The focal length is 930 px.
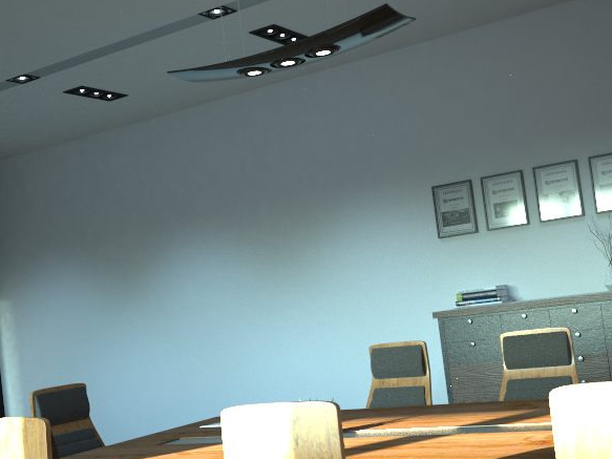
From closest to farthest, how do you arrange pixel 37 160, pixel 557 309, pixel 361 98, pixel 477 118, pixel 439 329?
pixel 557 309
pixel 439 329
pixel 477 118
pixel 361 98
pixel 37 160

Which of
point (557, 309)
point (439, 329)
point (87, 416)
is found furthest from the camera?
point (439, 329)

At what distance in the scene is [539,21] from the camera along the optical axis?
817 cm

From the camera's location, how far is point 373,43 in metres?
8.56

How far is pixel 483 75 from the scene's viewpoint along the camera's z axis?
8.41 meters

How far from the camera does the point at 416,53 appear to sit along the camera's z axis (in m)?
8.76

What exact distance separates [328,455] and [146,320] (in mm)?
8126

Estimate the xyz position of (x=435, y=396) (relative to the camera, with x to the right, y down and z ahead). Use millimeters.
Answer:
(1199, 1551, 8608)

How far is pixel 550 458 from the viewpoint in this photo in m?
3.02

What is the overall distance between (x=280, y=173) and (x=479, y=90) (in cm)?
221

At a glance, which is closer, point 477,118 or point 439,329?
point 439,329

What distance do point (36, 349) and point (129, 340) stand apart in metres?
1.53

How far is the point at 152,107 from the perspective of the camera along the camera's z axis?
9.92 meters

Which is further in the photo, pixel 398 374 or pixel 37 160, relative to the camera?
pixel 37 160

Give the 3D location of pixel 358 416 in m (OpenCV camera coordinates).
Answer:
(0.27, 0.97, 4.79)

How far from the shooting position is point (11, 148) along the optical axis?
11.1 meters

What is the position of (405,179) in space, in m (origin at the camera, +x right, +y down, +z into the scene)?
(0.94, -0.47, 8.79)

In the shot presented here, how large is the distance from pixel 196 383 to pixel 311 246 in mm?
2082

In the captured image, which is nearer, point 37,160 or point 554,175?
point 554,175

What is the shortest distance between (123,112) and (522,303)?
4.85 m

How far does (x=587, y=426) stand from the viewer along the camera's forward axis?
7.13 ft

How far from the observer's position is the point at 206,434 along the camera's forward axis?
4804mm

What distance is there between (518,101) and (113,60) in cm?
354
